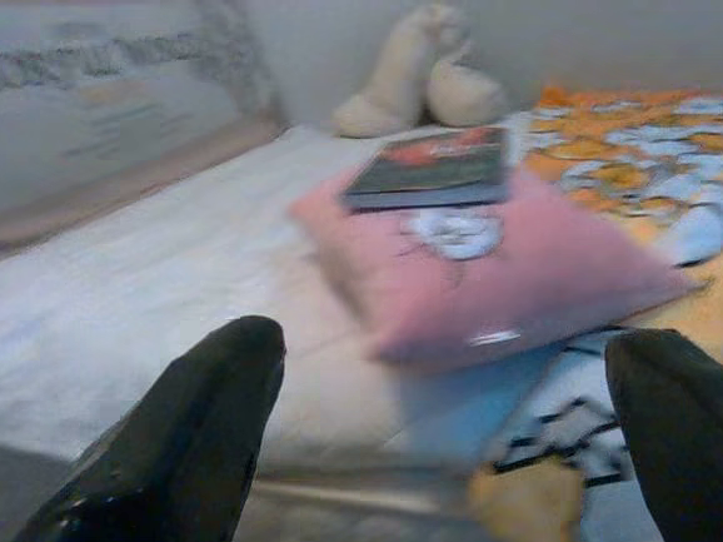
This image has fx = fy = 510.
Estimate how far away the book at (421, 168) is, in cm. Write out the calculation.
Real size ≈ 13.9 cm
Edges: (361, 172), (505, 164)
Apparent size = √((505 − 361)² + (172 − 164)²) = 144 px
Distance = focal length × real size / apparent size = 510 × 13.9 / 144 = 49.2 cm
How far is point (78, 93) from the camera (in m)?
1.057
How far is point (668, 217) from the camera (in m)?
0.526
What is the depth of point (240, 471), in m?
0.081
